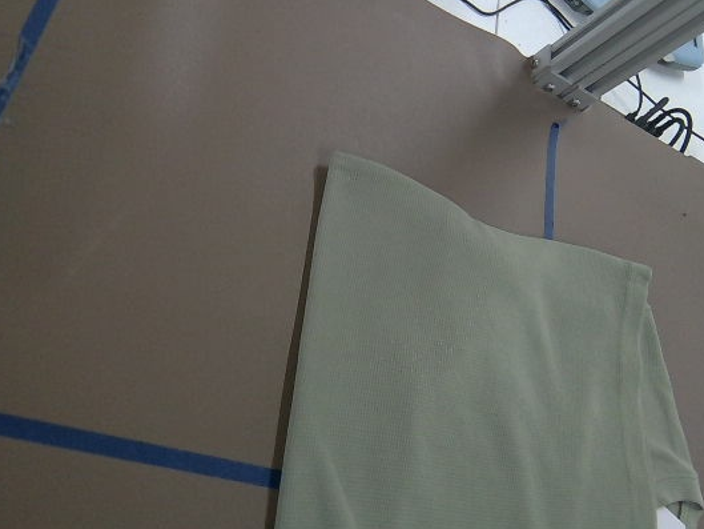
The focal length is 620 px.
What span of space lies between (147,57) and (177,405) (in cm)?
21.1

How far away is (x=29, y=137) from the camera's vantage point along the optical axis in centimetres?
33.6

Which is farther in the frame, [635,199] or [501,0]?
[501,0]

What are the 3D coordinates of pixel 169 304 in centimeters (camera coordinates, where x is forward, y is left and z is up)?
(34.6, 10.1, -2.2)

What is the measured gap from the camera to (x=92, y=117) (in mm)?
355

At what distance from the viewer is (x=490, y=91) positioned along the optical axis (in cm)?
53.1

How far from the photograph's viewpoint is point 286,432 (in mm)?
358

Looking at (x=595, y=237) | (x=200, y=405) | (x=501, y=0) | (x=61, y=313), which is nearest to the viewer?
(x=61, y=313)

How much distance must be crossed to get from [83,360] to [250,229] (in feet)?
0.40

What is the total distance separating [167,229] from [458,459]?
0.23 meters

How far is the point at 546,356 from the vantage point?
0.47 metres

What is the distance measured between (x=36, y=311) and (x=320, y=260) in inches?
6.43

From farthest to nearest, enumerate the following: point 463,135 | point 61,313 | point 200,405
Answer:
point 463,135 → point 200,405 → point 61,313

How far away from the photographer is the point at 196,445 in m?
0.33

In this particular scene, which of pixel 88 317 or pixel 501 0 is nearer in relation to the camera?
pixel 88 317

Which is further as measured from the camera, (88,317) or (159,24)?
(159,24)

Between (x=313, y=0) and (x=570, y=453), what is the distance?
38.7 cm

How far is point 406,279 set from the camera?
429 mm

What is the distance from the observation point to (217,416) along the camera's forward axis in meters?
0.34

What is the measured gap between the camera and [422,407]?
0.40 m

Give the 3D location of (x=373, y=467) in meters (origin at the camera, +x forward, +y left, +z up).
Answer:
(0.375, -0.013, -0.121)

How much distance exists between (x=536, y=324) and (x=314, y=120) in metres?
0.23

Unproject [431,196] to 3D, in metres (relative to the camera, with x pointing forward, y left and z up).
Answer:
(0.461, -0.060, 0.051)
